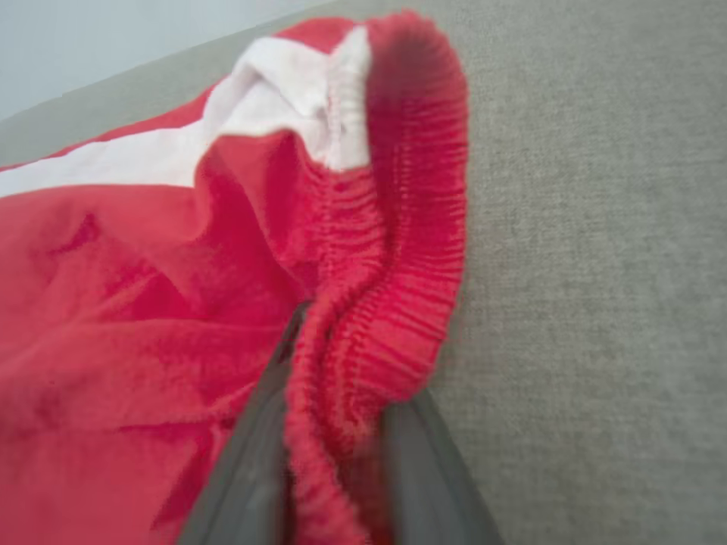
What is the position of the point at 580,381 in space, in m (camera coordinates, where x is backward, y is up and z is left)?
(-0.077, -0.023, -0.046)

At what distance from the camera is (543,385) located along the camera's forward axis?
79 mm

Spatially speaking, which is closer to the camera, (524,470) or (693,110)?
(524,470)

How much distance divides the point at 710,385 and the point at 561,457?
3.2cm

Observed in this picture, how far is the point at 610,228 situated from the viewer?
9.2cm

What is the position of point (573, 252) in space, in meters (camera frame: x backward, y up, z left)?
(-0.092, 0.005, -0.051)

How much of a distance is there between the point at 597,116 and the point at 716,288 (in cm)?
6.1

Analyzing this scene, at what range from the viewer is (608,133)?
108mm

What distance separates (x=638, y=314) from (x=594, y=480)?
0.036 meters

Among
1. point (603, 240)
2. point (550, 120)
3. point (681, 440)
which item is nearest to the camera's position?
point (681, 440)

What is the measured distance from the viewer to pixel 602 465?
68 millimetres

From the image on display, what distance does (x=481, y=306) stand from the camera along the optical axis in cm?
9.2

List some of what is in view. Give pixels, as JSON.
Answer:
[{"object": "elastic waistband", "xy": [398, 250]}, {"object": "garment", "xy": [95, 303]}]

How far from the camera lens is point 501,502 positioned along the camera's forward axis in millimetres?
70

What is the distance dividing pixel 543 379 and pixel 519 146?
0.072m

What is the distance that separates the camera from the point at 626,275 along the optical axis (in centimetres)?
8.5

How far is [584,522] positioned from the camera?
0.212 feet
